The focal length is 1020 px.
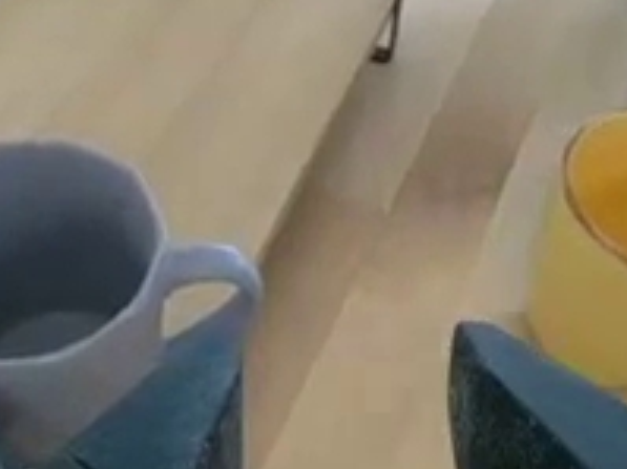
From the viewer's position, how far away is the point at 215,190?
45.6 cm

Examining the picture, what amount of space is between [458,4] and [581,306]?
0.837 feet

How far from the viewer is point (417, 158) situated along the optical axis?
53.4 cm

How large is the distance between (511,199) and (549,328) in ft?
0.303

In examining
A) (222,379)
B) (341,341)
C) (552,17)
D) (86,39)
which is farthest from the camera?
(552,17)

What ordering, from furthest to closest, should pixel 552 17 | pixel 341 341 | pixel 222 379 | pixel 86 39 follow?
pixel 552 17 → pixel 86 39 → pixel 341 341 → pixel 222 379

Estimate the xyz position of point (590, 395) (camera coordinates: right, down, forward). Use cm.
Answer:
(2.3, 1.4, 8.9)

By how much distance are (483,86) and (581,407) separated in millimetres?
501

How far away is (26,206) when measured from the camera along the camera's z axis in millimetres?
341

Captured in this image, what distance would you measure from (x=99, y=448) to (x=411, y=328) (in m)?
0.402

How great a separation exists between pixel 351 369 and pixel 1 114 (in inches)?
7.94

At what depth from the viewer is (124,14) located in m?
0.522

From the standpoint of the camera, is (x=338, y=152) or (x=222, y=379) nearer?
(x=222, y=379)

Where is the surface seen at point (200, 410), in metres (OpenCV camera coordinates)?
(-0.009, 0.014, 0.083)

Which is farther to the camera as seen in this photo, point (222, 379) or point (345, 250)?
point (345, 250)

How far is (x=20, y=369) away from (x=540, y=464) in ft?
0.743

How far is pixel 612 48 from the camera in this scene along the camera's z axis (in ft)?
1.957

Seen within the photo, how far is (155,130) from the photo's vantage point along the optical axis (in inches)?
18.68

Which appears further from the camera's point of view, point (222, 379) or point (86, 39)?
point (86, 39)

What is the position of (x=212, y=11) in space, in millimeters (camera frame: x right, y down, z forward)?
(-54, -117, 528)

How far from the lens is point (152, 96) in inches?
19.18

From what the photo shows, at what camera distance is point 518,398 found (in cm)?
8.7

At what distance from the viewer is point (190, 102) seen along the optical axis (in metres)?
0.487
